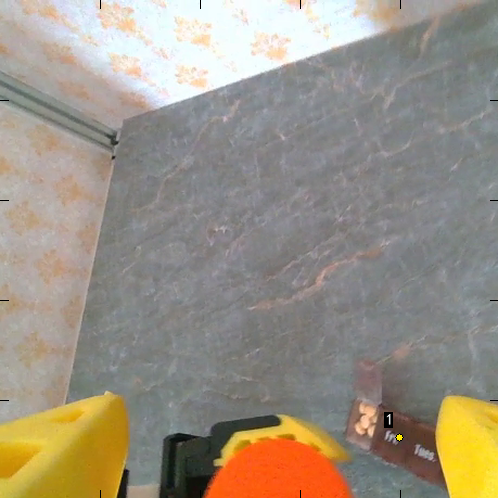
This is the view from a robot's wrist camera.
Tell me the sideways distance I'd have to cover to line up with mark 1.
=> 96 millimeters to the right.
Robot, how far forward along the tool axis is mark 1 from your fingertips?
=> 176 millimeters.
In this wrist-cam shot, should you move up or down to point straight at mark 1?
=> Down.
